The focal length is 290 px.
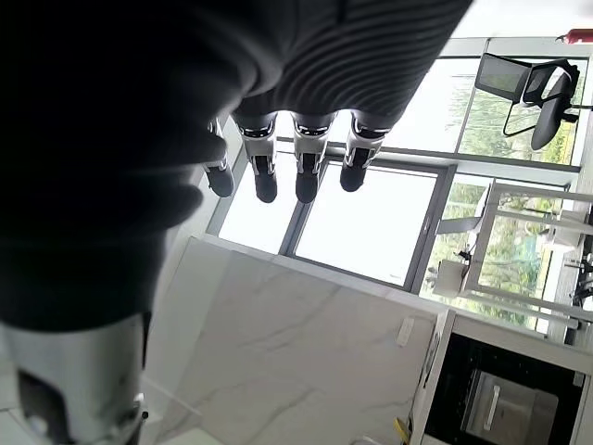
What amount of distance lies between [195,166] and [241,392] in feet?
6.282

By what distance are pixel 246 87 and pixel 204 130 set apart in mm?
14

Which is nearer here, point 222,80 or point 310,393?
point 222,80

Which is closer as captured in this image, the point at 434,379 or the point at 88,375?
the point at 88,375

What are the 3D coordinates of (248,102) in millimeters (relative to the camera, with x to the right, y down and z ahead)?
(-10, -41, 88)

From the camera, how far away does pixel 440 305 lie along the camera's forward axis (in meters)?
1.490

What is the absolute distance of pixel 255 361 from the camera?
174.9cm

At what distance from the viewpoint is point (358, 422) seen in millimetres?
1498

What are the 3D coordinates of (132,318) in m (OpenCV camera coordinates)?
(-0.033, 0.017, 0.064)

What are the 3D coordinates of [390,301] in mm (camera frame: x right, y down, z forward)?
(588, 341, 1585)

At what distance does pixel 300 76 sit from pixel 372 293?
5.454 ft

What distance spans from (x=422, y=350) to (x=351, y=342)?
13.87 inches

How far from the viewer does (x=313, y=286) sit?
1748 millimetres

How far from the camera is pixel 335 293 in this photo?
66.77 inches

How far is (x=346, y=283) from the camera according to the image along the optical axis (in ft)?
5.544

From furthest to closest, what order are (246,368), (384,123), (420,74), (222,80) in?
1. (246,368)
2. (384,123)
3. (420,74)
4. (222,80)

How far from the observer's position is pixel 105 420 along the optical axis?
67 millimetres

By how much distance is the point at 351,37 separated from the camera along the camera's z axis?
6.5 centimetres

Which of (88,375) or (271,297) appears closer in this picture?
(88,375)

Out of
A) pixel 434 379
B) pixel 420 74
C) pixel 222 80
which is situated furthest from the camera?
pixel 434 379

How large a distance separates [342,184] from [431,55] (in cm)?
10.9

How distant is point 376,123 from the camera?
4.01 inches

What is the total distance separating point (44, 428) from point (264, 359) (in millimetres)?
1802
